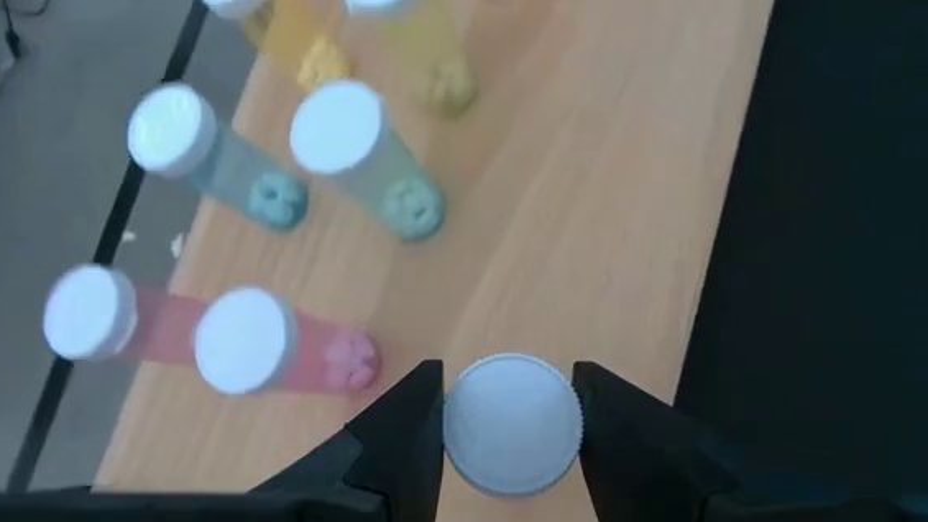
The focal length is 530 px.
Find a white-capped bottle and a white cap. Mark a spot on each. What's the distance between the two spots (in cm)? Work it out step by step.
White-capped bottle: at (186, 148), depth ≈ 14.6 cm
White cap: at (511, 402), depth ≈ 9.6 cm
Offset across the image ≈ 10.4 cm
Depth offset = 14.6 - 9.6 = 5.0 cm
Total distance = √(offset across the image² + depth offset²) = √(10.4² + 5.0²) = 11.5 cm
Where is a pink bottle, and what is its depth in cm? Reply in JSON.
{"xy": [260, 347], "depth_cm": 13.1}
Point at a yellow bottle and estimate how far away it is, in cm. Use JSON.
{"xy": [288, 35], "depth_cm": 18.1}
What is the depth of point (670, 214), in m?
0.171
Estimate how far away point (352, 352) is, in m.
0.177
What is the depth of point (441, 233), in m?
0.189
